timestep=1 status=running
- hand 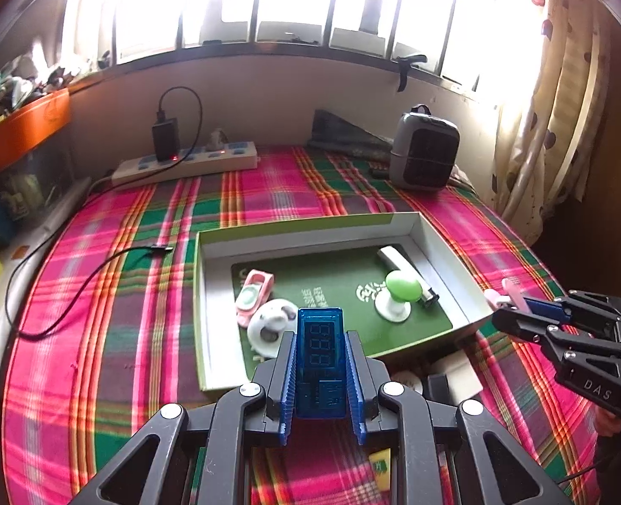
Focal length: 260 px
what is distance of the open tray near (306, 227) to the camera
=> 10.1 inches
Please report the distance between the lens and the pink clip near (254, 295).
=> 7.5 inches
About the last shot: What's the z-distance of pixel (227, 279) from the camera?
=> 9.0 inches
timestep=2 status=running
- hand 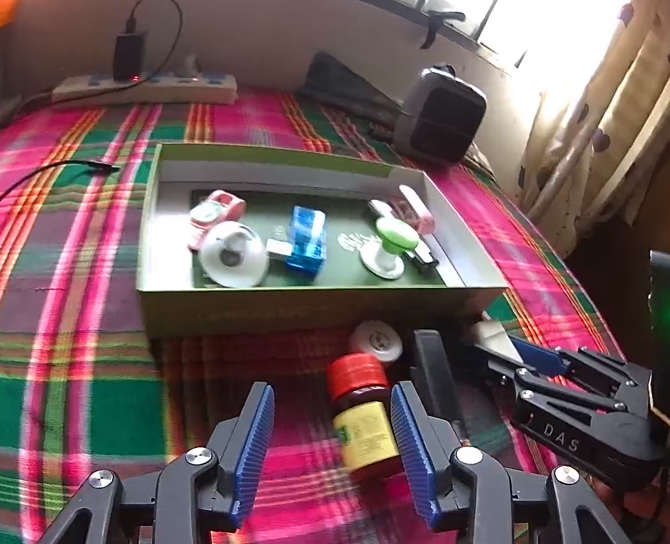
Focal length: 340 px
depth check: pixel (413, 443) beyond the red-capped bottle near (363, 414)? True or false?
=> false
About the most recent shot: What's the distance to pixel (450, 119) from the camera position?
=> 16.0 inches
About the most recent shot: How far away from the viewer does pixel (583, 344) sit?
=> 11.3 inches
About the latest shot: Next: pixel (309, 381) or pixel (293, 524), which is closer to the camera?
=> pixel (293, 524)
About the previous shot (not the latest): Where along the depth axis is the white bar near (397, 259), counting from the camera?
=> 10.1 inches
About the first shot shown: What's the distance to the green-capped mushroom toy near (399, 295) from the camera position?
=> 7.7 inches
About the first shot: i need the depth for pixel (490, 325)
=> 8.6 inches
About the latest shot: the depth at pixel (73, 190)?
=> 7.9 inches
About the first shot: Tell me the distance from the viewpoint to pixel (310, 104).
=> 18.3 inches
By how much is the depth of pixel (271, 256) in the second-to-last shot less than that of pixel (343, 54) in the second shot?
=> 9.1 inches
